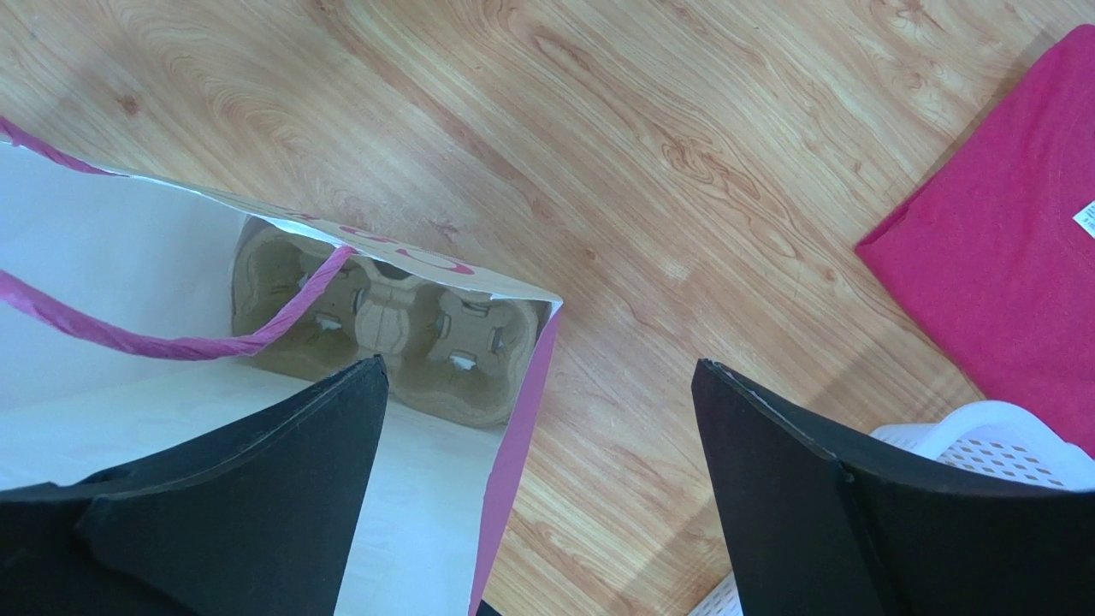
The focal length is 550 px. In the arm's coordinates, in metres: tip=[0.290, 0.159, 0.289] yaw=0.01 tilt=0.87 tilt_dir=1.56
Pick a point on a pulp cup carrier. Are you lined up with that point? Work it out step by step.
Pulp cup carrier: at (476, 346)
Spot straight below the gripper: (537, 322)
Error right in the image ~ -0.045 m
Error up in the image ~ -0.017 m
Image right, in the arm's axes = (cos(yaw), sin(yaw)) = (cos(0.01), sin(0.01)) = (1.000, 0.010)
Image up, in the arm's axes = (-sin(yaw), cos(yaw)) = (-0.010, 1.000)
Move = error right * image right + error up * image up = -0.045 * (1.000, 0.010) + (-0.017) * (-0.010, 1.000) = (-0.045, -0.017) m
New position = tip + move = (0.290, 0.159) + (-0.045, -0.017) = (0.245, 0.142) m
Length of the move = sqrt((-0.045)**2 + (-0.017)**2) = 0.048 m
Lined up (within 0.02 m)? 0.048 >= 0.02, so no
